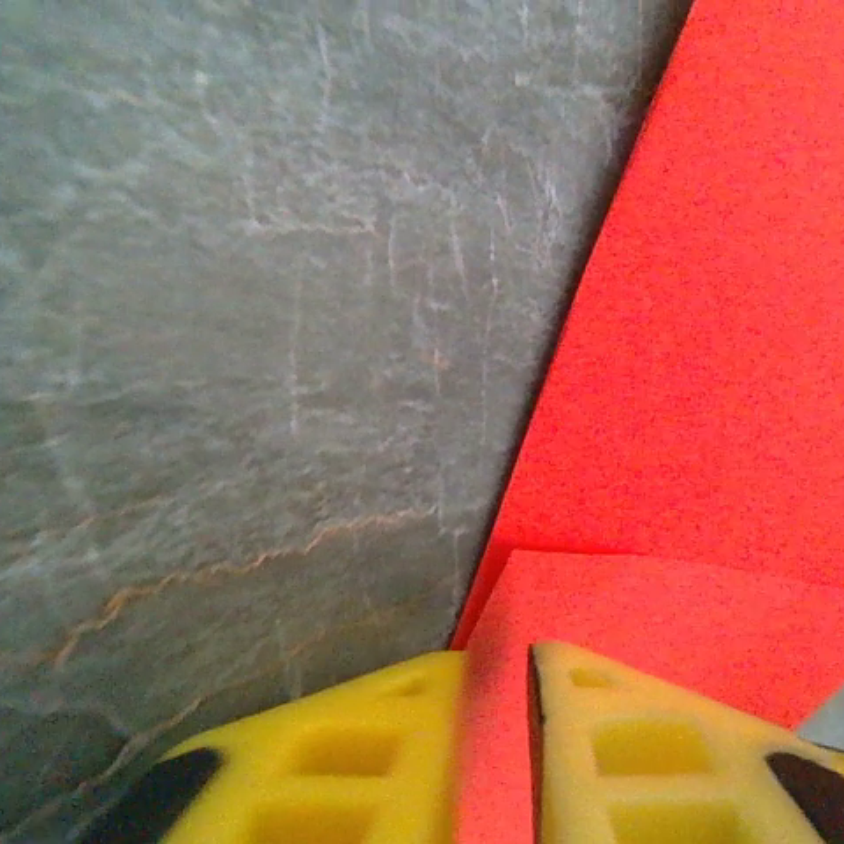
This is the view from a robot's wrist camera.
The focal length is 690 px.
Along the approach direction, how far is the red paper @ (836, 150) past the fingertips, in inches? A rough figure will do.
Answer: About 2 in.
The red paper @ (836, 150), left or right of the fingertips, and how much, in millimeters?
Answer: 56 mm to the right.
